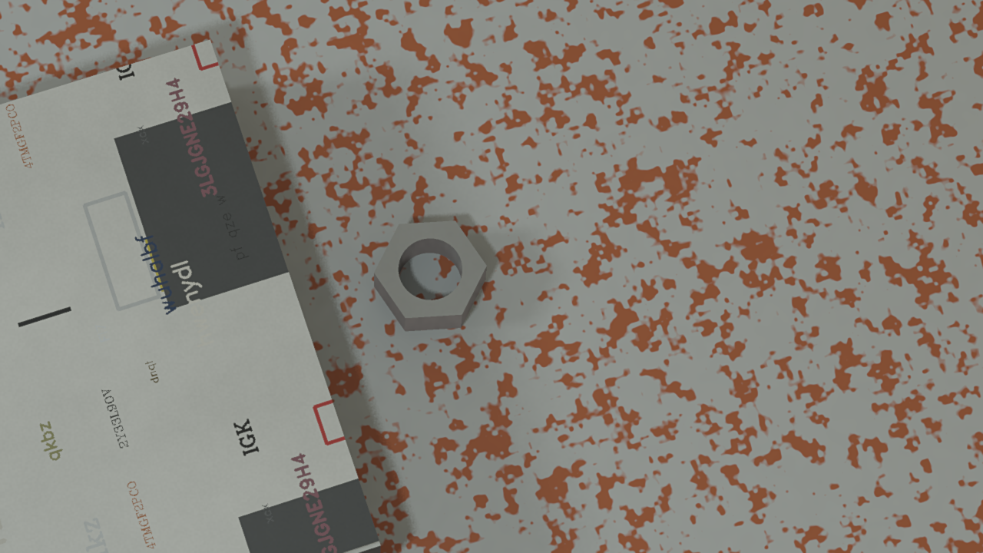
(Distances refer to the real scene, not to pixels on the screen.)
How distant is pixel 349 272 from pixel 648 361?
8.3cm

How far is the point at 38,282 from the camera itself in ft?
3.28

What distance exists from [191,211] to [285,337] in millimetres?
41

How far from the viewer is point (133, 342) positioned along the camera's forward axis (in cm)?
99.5

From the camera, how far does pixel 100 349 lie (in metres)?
0.99

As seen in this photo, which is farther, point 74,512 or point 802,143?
point 802,143

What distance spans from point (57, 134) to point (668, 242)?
0.17 meters

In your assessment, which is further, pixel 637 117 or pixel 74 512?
pixel 637 117

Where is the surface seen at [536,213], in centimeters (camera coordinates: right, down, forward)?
(1.2, -1.7, 104.5)

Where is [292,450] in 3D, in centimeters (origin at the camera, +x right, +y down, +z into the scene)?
(-5.0, 4.4, 98.9)

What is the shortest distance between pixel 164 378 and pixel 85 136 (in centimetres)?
6.8

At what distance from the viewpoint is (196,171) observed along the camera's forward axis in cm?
100.8

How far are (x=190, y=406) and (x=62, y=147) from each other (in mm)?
77

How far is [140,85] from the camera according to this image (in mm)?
1014

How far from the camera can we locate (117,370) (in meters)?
0.99

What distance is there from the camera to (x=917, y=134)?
105.4 cm

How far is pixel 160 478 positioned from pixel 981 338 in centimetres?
22.2

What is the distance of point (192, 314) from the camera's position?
1.00m

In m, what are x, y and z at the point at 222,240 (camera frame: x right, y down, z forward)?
(-0.069, -0.009, 1.003)

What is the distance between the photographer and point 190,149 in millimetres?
1010
